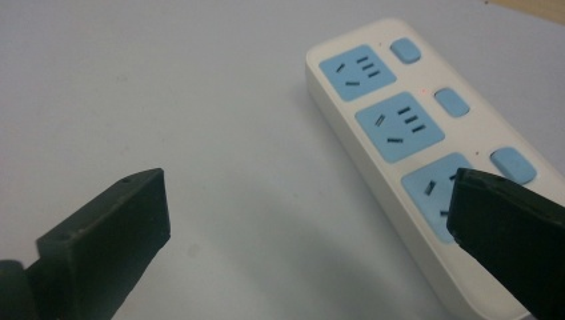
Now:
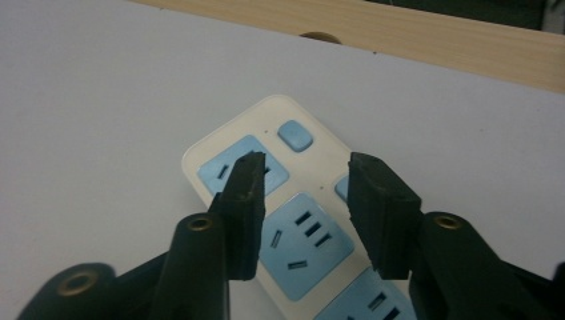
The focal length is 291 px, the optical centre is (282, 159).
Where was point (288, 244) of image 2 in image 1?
[389, 126]
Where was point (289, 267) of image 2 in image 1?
[388, 141]
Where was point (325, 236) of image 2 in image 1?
[421, 126]
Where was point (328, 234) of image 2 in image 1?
[423, 124]
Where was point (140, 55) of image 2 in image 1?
out of view
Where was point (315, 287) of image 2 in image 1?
[407, 157]
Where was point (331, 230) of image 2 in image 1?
[426, 122]
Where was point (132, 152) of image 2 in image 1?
[253, 53]
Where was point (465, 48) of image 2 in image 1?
out of view
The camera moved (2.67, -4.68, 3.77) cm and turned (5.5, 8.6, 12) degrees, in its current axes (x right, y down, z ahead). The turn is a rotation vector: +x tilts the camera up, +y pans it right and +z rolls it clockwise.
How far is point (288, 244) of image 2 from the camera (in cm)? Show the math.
Match in image 1: (389, 126)
Lens distortion: small
Corrected for the turn = (389, 126) rotated by (-5.5, -8.6, -12) degrees = (335, 139)
Shift in y = 139 - 244 = -105 px
Pixels from centre = 139 - 159 = -20 px
Depth = (focal length * move down - pixels from centre * move ahead) / shift = (291 * (-4.68) - (-20) * 3.77) / (-105) = (-1361.88 - (-75.4)) / (-105) = -1286.48 / (-105) = 12.3 cm
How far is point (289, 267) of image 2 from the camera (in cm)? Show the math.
Match in image 1: (388, 141)
Lens distortion: small
Corrected for the turn = (388, 141) rotated by (-5.5, -8.6, -12) degrees = (338, 153)
Shift in y = 153 - 267 = -114 px
Pixels from centre = 153 - 159 = -6 px
Depth = (focal length * move down - pixels from centre * move ahead) / shift = (291 * (-4.68) - (-6) * 3.77) / (-114) = (-1361.88 - (-22.62)) / (-114) = -1339.26 / (-114) = 11.7 cm
